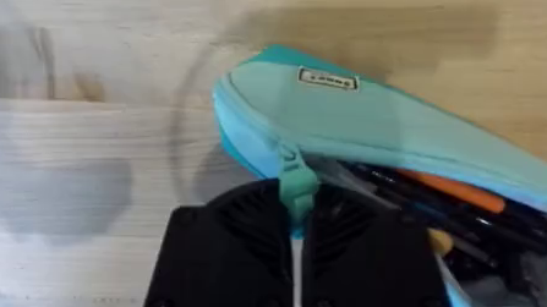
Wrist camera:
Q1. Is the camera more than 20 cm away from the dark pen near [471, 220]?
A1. yes

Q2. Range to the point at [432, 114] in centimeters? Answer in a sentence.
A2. I'd estimate 21.9 cm.

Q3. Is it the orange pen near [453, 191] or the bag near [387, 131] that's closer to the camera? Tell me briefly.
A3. The bag.

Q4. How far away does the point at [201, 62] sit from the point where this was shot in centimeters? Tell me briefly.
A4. Roughly 28.9 cm.

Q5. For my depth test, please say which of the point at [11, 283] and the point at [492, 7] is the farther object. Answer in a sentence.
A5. The point at [11, 283] is the more distant one.

